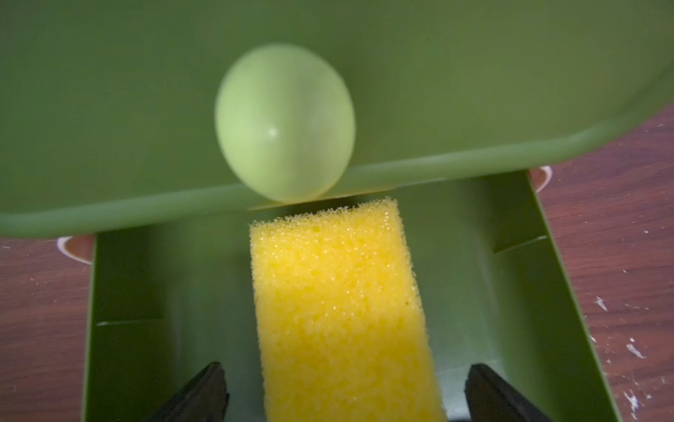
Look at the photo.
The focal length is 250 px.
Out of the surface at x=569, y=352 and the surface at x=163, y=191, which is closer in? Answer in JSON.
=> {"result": "surface at x=163, y=191"}
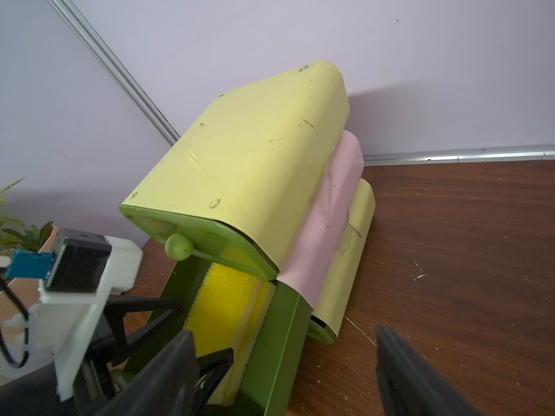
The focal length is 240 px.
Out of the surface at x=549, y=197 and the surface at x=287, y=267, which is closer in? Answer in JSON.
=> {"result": "surface at x=287, y=267"}
